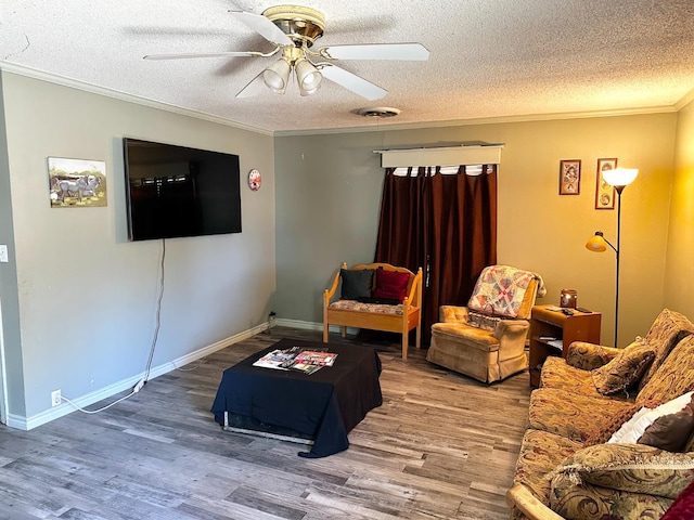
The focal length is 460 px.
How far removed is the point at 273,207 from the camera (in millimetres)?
5824

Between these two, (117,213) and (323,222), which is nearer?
(117,213)

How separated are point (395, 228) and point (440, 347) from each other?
1507mm

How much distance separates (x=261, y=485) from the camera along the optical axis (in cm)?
253

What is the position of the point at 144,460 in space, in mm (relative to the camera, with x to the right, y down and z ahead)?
(-1214, 1208, 2775)

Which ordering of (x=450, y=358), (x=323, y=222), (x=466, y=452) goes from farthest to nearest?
(x=323, y=222), (x=450, y=358), (x=466, y=452)

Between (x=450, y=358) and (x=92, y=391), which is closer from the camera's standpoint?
(x=92, y=391)

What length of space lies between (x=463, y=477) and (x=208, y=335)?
10.1 ft

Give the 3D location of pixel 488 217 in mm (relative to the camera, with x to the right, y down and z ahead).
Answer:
(1477, -447, 4824)

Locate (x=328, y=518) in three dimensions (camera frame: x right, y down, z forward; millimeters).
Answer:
(-93, 1266, 2262)

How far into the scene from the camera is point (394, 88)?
3.54 metres

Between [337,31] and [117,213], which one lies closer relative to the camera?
[337,31]

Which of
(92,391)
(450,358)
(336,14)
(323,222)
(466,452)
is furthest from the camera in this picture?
(323,222)

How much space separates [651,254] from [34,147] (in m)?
5.17

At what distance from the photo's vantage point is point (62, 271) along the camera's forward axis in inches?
131

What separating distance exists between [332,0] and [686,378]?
2.28 m

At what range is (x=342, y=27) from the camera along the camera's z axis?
2369mm

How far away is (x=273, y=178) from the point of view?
5.79 metres

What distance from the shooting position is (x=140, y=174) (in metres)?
3.78

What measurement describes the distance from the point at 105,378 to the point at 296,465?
1.91m

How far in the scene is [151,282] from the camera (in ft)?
13.3

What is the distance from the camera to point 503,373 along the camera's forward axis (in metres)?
4.04

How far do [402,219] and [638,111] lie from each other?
7.97ft
